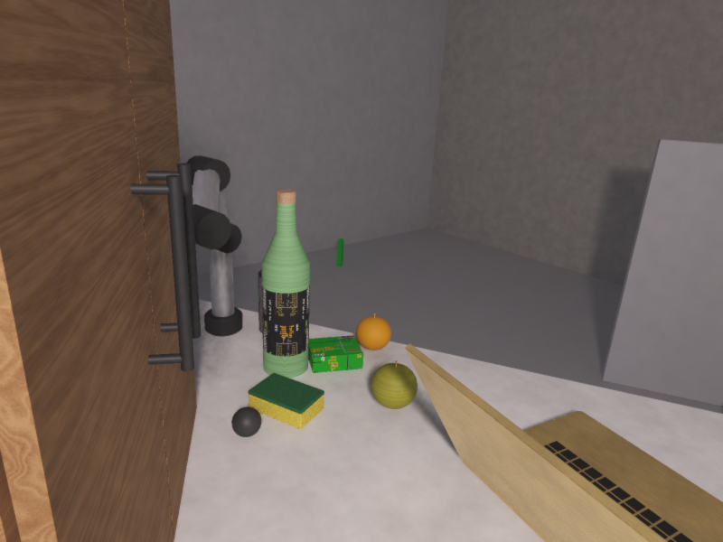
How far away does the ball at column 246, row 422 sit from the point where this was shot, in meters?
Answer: 0.673
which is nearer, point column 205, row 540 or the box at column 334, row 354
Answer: point column 205, row 540
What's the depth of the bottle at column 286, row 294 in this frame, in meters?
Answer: 0.788
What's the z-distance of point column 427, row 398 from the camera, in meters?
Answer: 0.802
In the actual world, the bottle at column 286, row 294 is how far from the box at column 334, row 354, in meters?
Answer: 0.144
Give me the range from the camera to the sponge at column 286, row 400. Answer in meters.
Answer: 0.723
